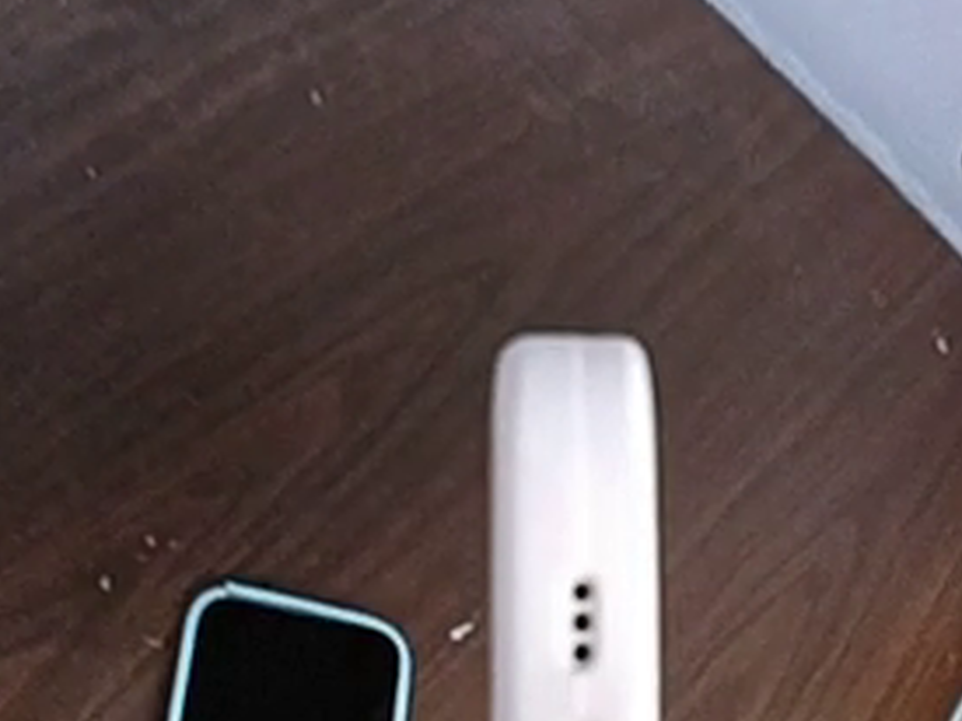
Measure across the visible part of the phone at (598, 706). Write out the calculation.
Real size ≈ 1.1 cm
Endpoints: (494, 706), (659, 706)
Size in pixels = 659 - 494 = 165 px
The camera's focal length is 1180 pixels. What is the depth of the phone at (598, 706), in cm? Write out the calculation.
Distance = focal length × real size / size in pixels = 1180 × 1.1 / 165 = 7.9 cm
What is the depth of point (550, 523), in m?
0.081
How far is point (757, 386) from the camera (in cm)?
51.8
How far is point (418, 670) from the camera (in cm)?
38.9
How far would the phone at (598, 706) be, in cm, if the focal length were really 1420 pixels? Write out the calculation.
Distance = focal length × real size / size in pixels = 1420 × 1.1 / 165 = 9.5 cm
